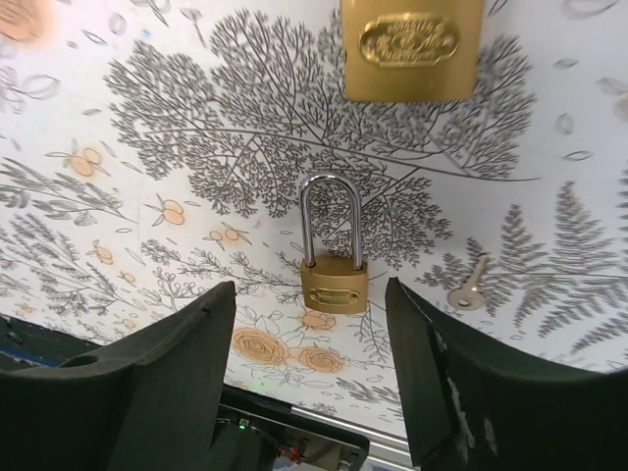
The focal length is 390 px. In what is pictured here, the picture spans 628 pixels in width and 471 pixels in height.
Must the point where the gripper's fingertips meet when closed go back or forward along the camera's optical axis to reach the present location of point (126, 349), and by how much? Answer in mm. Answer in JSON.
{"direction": "back", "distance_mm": 67}

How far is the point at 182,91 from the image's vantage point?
0.463 feet

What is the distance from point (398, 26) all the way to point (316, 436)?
0.968 ft

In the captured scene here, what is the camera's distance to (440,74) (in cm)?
10.5

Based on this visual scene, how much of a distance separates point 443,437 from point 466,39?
0.099 meters

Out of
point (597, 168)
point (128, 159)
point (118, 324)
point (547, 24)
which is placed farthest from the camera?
point (118, 324)

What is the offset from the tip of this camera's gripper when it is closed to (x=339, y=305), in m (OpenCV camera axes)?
(0.013, 0.011, 0.029)

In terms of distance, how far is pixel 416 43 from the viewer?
0.102 m

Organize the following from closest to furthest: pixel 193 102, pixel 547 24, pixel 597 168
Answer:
pixel 547 24, pixel 597 168, pixel 193 102

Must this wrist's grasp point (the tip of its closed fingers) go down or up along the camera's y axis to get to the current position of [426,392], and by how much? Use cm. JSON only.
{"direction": "down", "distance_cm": 2.0}

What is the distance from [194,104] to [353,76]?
0.064 meters

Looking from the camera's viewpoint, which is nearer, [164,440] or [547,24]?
[164,440]

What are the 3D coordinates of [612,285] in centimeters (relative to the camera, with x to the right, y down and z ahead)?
(11.7, 1.8, 14.9)

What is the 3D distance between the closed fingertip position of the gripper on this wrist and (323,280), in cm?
2.2

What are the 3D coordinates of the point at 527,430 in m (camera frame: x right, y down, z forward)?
(0.031, 0.028, 0.056)

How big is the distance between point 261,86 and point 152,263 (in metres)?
0.128

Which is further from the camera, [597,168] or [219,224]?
[219,224]

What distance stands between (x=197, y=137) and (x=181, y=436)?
0.354 feet

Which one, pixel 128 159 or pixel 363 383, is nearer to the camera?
pixel 128 159

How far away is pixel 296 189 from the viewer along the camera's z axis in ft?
0.516

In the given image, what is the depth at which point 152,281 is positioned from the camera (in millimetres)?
226

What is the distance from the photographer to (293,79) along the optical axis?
0.128 metres

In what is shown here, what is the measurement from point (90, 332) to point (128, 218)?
14.8 centimetres

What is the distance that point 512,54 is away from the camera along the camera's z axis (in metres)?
0.108

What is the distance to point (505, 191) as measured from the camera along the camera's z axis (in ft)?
0.444

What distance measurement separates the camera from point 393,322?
0.137m

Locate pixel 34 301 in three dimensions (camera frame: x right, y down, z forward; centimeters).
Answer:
(-20.7, 4.6, 28.2)
